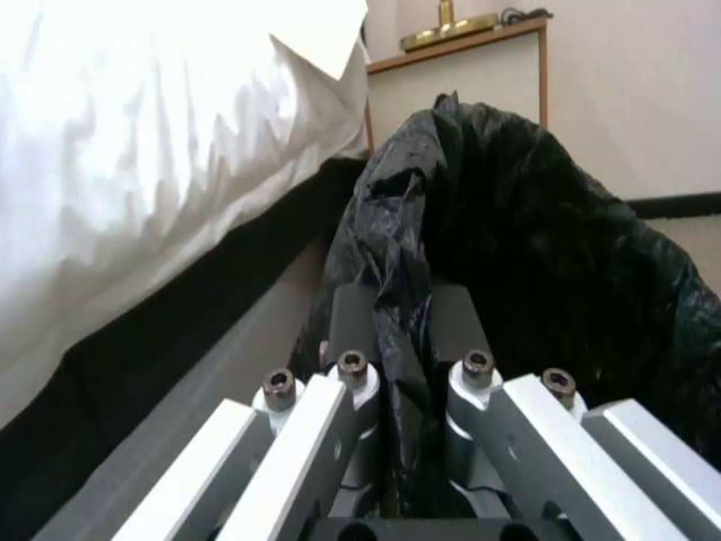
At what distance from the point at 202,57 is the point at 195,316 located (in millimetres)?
258

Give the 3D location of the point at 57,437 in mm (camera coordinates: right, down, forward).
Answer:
(-291, 115, 350)

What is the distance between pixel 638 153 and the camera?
0.98m

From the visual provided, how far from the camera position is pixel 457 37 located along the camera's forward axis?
0.79 meters

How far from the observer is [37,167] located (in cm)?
29.1

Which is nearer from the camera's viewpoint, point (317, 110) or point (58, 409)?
point (58, 409)

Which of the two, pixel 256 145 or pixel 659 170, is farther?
pixel 659 170

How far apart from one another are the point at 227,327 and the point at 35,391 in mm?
267

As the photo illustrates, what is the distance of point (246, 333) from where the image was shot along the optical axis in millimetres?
603

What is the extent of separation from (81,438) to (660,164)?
1281 millimetres

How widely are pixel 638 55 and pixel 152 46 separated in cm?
108.3

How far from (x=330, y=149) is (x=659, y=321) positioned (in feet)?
2.08

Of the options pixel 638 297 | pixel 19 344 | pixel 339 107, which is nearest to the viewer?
pixel 638 297

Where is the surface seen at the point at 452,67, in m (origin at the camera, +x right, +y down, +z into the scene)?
(0.191, -0.332, 0.780)

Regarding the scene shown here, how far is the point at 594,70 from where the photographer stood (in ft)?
3.16

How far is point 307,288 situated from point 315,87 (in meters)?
0.36

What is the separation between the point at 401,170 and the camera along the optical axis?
12.9cm

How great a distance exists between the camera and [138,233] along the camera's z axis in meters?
0.36

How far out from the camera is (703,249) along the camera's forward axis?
853 millimetres

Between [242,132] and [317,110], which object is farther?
[317,110]

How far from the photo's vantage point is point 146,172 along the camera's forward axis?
376 millimetres

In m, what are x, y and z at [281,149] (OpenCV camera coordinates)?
(-0.131, -0.153, 0.597)

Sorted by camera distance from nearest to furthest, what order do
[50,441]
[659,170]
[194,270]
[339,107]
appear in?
[50,441] → [194,270] → [339,107] → [659,170]
